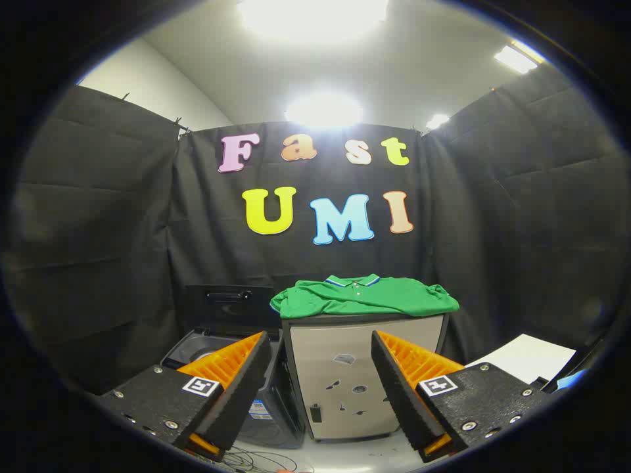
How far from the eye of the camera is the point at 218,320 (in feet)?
2.205

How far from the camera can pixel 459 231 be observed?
102.7 centimetres

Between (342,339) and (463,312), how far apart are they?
3.088 feet

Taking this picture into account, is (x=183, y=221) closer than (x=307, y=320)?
No

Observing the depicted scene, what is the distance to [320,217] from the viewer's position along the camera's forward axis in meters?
1.247

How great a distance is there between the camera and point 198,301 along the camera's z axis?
682 mm

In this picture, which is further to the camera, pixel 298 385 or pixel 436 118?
pixel 436 118

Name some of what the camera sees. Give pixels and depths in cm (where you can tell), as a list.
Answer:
- green shirt (363, 297): 47.5 cm
- washer (209, 345): 62.5 cm
- pale cabinet (354, 375): 41.9 cm
- white sheet (524, 358)

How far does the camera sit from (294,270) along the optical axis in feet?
3.936

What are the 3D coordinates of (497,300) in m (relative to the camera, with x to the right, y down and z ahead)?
(0.906, 0.357, 0.741)

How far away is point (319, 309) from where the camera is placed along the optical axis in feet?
1.398

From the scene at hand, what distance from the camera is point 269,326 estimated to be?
2.160 ft

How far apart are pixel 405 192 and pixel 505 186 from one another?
64.6 centimetres

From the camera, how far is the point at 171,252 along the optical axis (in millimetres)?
1027

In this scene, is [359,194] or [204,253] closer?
[204,253]

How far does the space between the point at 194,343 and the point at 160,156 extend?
3.981ft

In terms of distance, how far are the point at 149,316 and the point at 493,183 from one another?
6.462ft

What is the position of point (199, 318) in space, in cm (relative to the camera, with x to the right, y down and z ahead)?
(-44.6, 35.1, 67.6)
